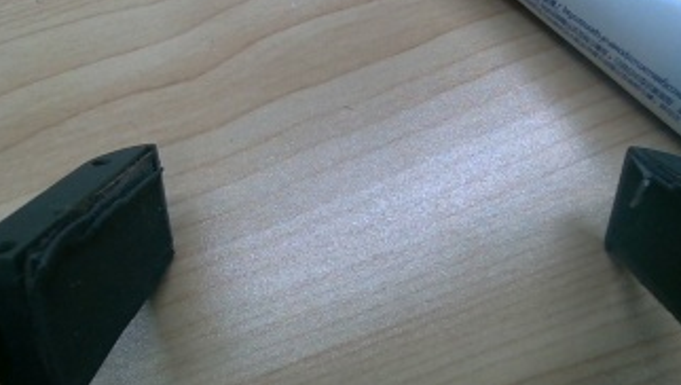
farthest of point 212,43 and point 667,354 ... point 212,43
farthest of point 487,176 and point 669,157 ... point 487,176
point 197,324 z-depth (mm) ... 95
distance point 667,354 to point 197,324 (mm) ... 95
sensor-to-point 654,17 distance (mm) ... 91
